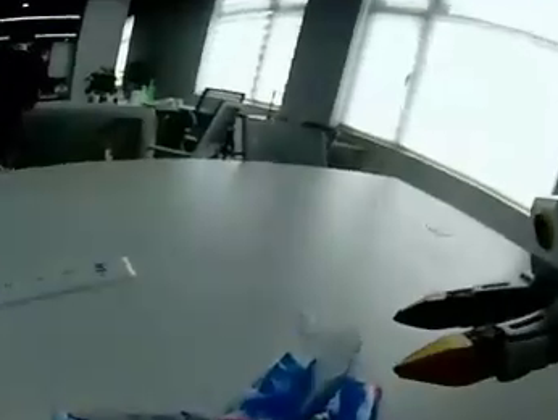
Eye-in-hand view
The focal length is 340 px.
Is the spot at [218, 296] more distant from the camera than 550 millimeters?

no

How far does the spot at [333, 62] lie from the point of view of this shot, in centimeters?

281.2 centimeters

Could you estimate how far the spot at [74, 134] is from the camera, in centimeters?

103.8 centimeters

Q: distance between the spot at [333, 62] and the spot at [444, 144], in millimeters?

1232 millimeters

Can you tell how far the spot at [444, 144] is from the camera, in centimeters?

220.6 centimeters

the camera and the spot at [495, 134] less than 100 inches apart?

yes

